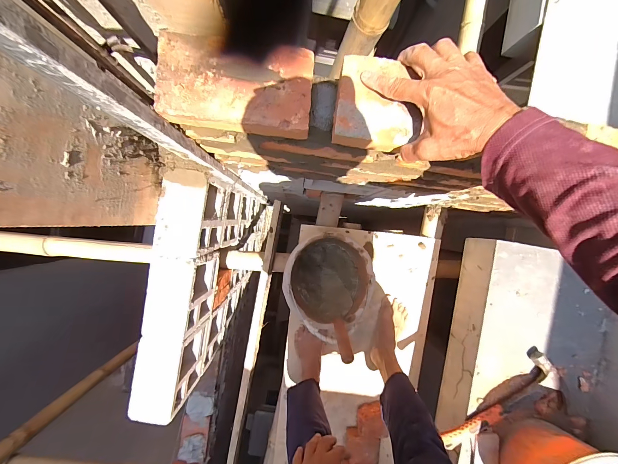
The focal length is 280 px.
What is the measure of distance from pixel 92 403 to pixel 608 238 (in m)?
1.776

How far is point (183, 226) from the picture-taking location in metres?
0.639

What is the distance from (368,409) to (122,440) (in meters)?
0.975

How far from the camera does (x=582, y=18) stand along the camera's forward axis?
1.994 feet

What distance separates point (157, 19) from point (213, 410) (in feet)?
4.018

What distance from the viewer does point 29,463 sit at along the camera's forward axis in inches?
38.57

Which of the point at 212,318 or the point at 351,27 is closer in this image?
the point at 351,27

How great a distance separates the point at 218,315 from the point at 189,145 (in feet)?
2.236

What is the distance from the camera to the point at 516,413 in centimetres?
69.3

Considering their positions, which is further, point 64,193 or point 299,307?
point 299,307

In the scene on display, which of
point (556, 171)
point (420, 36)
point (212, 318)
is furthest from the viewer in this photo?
point (420, 36)

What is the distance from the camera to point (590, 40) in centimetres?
60.5

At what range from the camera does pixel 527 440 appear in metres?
0.612

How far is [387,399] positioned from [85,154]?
33.02 inches

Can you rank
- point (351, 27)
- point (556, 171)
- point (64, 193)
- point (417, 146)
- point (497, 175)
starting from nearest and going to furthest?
point (556, 171), point (497, 175), point (417, 146), point (64, 193), point (351, 27)

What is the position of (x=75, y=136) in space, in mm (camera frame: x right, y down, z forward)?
(-323, -132, 383)

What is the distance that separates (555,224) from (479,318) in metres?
0.525

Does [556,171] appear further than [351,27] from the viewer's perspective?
No

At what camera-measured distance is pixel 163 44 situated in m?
0.326

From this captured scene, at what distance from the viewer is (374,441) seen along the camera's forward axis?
3.003 ft

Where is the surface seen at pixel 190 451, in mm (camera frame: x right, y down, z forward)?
(-440, 812, 1027)

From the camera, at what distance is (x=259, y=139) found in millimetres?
419

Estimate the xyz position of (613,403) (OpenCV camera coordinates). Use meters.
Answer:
(0.687, 0.385, 0.625)
